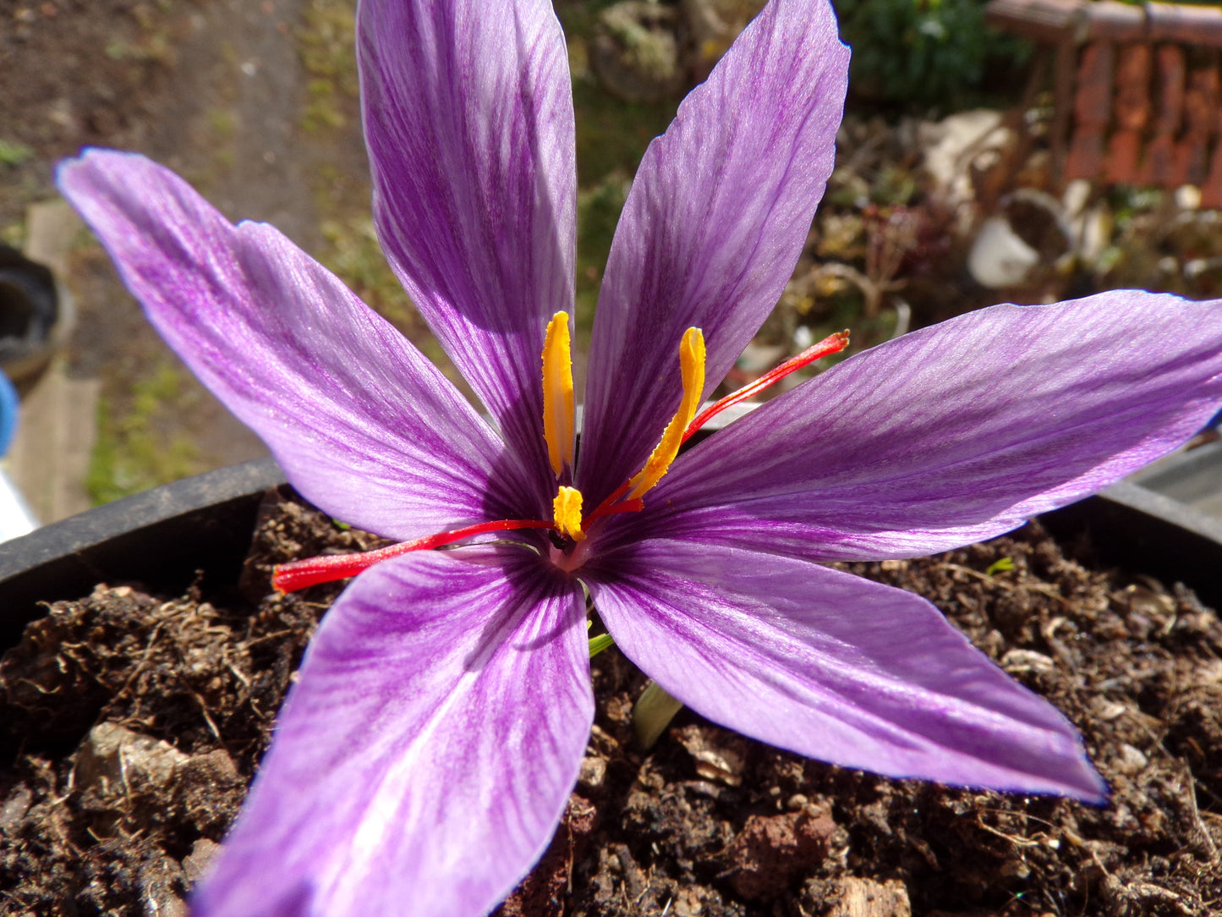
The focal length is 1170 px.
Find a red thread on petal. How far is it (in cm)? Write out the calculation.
Location: (367, 560)
Edge pixels: (271, 579), (552, 524)
Size in the image = sqrt((552 - 271)^2 + (579 - 524)^2) = 286 px
Physical size ≈ 2.1 cm
Depth = focal length * physical size / size in the image = 1170 * 2.1 / 286 = 8.6 cm
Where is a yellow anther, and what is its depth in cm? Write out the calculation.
Location: (680, 417)
Edge pixels: (636, 497), (703, 332)
Size in the image = sqrt((703 - 636)^2 + (497 - 332)^2) = 178 px
Physical size ≈ 1.5 cm
Depth = focal length * physical size / size in the image = 1170 * 1.5 / 178 = 9.9 cm
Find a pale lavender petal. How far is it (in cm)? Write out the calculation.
Location: (832, 667)
Edge pixels: (590, 576), (1104, 785)
Size in the image = sqrt((1104 - 590)^2 + (785 - 576)^2) = 555 px
Physical size ≈ 4.0 cm
Depth = focal length * physical size / size in the image = 1170 * 4.0 / 555 = 8.4 cm
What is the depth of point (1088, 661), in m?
0.14
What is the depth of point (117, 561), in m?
0.13
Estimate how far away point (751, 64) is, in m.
0.10
